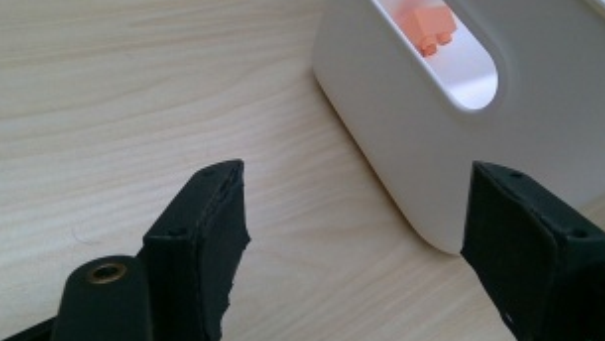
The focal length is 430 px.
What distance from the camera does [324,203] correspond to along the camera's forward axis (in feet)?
0.763

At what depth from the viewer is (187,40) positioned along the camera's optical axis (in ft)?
0.896

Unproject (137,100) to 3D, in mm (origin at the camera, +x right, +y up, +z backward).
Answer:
(-91, 39, -241)

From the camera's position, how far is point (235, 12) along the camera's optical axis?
298 mm

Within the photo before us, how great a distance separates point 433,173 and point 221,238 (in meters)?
0.136

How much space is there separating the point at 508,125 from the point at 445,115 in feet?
0.097

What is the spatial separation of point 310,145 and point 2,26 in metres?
0.186

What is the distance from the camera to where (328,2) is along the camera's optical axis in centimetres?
22.9

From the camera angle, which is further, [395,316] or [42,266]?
[395,316]

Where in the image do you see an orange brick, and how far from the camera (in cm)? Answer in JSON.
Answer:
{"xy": [431, 26], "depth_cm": 28.6}

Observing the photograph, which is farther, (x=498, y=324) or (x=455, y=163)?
(x=498, y=324)

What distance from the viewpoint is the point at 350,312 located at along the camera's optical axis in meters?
0.203

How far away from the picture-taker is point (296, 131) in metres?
0.255

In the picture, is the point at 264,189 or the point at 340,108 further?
the point at 340,108

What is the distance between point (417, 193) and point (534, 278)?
13.8 cm

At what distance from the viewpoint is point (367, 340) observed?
19.8 cm

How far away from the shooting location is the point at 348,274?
0.213 metres

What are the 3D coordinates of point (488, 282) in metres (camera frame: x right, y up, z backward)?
(0.040, -0.024, -0.091)
